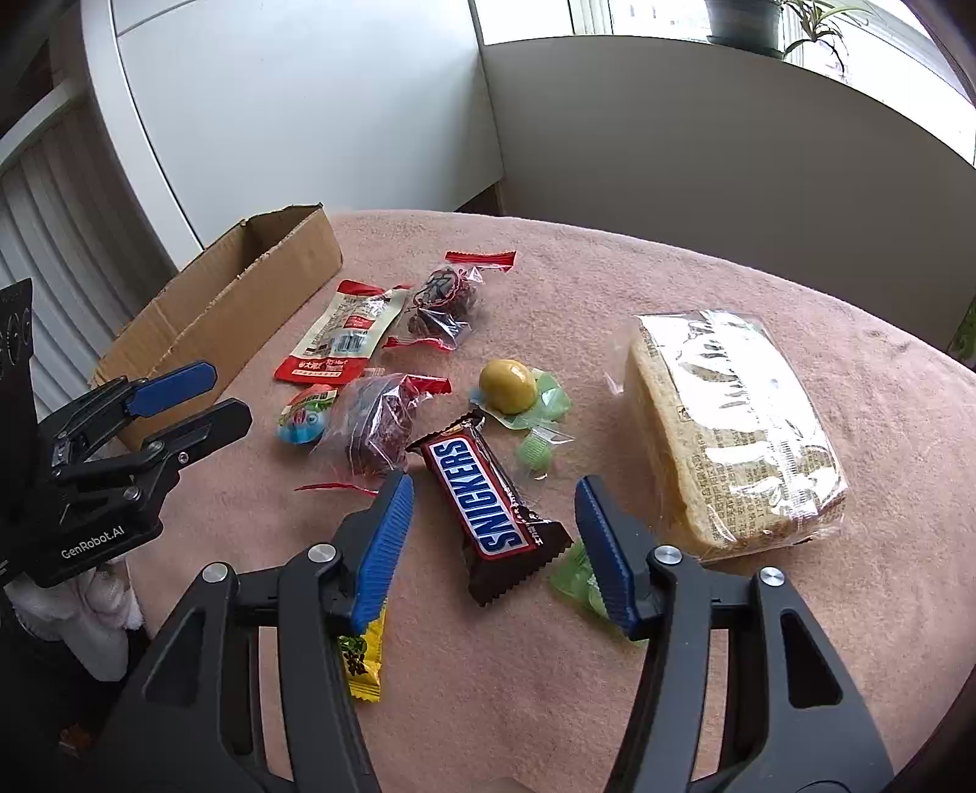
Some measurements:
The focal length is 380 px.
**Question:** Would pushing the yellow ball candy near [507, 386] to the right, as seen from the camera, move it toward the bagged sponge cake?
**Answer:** yes

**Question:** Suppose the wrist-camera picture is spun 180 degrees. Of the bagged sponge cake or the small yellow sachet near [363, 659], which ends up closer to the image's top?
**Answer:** the small yellow sachet

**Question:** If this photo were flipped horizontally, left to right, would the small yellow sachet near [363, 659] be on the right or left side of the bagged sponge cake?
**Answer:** right

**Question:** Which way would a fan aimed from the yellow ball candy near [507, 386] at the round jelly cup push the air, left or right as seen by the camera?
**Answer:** left

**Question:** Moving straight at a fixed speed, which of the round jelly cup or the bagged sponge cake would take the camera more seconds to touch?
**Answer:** the round jelly cup

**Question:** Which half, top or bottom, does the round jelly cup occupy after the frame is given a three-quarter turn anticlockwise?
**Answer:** top

